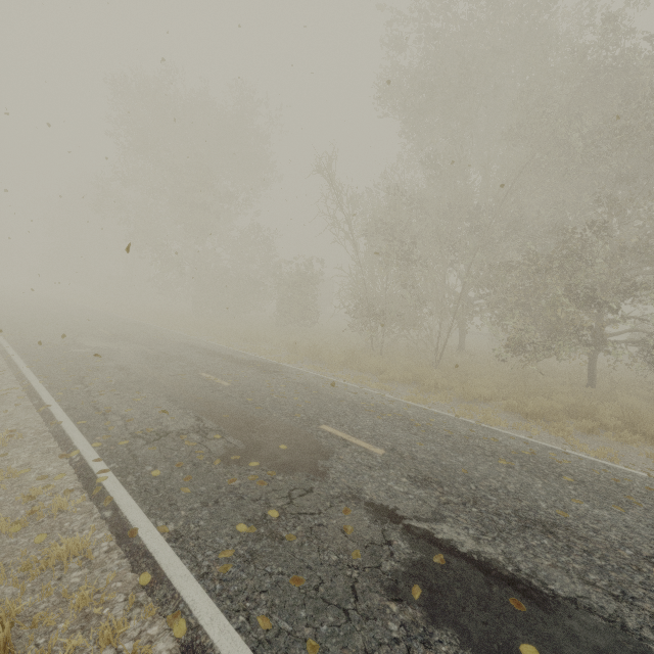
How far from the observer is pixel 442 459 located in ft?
19.3

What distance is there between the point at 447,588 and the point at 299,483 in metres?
2.22

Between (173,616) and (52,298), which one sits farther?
(52,298)

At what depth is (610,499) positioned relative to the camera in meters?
5.10

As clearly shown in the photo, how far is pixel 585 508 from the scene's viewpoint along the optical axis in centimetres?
476

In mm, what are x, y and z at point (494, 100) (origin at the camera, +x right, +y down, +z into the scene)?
(8758, -11865, 17141)

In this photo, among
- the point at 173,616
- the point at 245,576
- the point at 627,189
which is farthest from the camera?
the point at 627,189

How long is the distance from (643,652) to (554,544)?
3.93 ft

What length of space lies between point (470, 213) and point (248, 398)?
13191mm

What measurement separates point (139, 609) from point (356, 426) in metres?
4.68

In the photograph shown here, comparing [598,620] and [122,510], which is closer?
[598,620]

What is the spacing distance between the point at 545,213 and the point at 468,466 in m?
15.7

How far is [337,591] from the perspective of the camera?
3.13 m

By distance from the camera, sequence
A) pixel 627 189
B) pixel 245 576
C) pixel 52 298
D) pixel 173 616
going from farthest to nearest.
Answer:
pixel 52 298, pixel 627 189, pixel 245 576, pixel 173 616

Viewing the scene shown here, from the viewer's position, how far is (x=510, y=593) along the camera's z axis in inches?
127

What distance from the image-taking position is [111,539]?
3.66 m

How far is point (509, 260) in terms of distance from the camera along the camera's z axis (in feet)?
41.4

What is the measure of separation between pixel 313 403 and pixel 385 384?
172 inches

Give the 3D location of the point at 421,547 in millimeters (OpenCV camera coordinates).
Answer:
(1077, 2510, 3727)

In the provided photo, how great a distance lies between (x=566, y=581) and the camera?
11.2 ft

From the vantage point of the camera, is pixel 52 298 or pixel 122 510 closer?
pixel 122 510

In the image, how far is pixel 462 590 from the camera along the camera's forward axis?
322 cm
